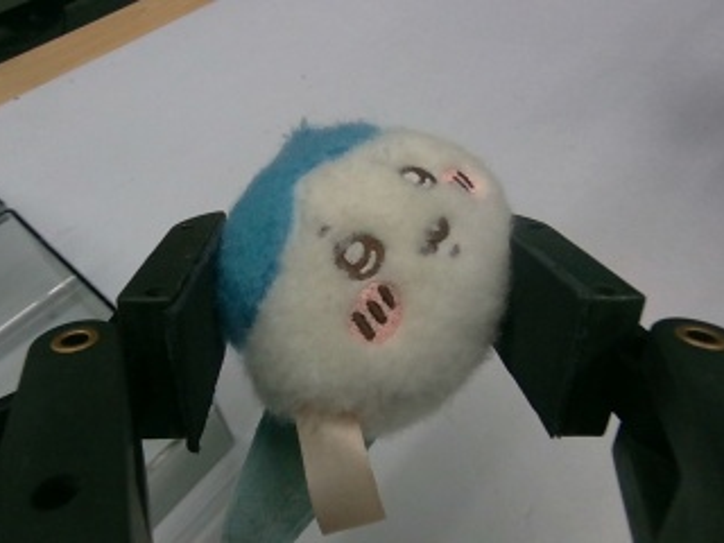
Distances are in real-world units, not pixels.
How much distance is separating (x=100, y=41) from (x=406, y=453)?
390mm

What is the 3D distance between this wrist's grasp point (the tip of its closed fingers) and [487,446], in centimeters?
10.1

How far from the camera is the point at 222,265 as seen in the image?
0.08 m

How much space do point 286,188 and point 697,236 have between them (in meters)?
0.22

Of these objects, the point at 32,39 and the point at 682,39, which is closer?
the point at 682,39

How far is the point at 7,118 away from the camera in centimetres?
28.8

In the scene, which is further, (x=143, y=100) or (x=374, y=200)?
(x=143, y=100)

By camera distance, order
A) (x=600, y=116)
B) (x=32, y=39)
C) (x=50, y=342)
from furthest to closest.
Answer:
(x=32, y=39), (x=600, y=116), (x=50, y=342)

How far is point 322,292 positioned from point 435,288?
0.64 inches

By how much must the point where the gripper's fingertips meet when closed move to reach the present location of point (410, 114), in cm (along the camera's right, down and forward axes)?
(3.2, -8.6, 17.7)

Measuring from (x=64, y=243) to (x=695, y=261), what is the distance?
11.22 inches

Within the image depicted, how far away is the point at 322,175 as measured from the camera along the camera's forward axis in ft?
0.25

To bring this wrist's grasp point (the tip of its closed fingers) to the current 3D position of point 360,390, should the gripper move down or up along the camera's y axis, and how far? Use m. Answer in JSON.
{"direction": "down", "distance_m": 0.021}

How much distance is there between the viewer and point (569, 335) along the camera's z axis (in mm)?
70

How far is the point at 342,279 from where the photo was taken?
0.230 feet

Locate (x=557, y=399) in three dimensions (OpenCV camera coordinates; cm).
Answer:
(2.7, 1.8, 7.1)

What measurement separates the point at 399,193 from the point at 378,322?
2.0cm

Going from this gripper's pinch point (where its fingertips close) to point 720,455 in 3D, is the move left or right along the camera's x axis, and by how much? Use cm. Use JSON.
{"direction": "right", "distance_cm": 4.0}

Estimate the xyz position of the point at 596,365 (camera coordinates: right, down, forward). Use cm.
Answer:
(3.2, 1.3, 6.9)

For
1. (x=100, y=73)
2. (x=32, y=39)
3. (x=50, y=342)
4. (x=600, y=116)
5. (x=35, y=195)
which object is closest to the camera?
(x=50, y=342)

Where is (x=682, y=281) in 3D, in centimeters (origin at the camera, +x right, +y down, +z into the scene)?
(13.1, 0.4, 21.2)

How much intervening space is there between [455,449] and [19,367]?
17.1 cm

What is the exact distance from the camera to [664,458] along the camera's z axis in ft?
0.22

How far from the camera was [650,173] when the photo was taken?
0.829ft

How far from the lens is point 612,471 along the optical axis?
16.5 centimetres

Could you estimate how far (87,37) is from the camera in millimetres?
381

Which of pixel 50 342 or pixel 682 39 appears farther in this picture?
pixel 682 39
